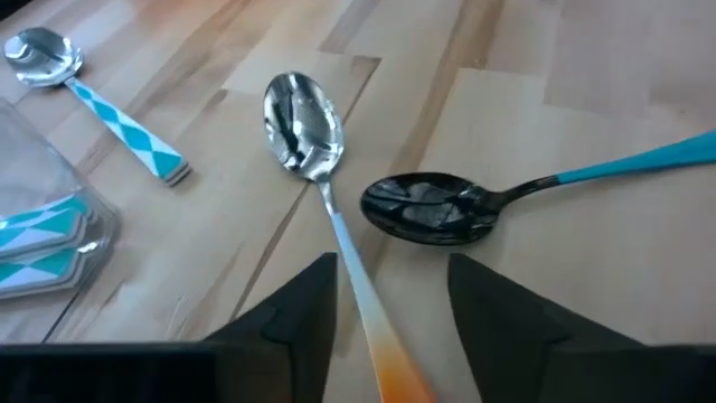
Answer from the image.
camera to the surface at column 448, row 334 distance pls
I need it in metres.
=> 0.120 m
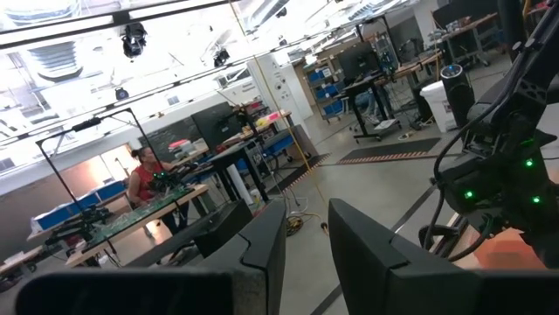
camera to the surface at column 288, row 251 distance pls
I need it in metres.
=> 2.625 m
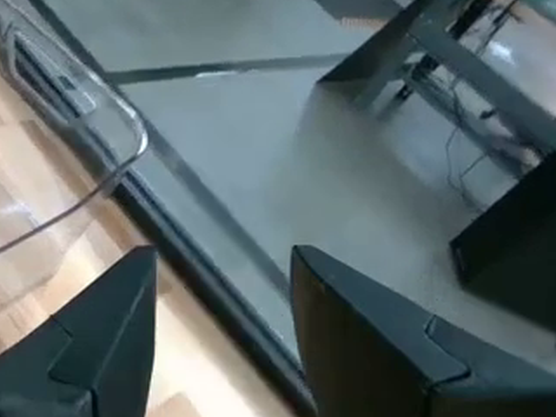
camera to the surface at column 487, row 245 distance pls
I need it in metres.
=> 2.309 m
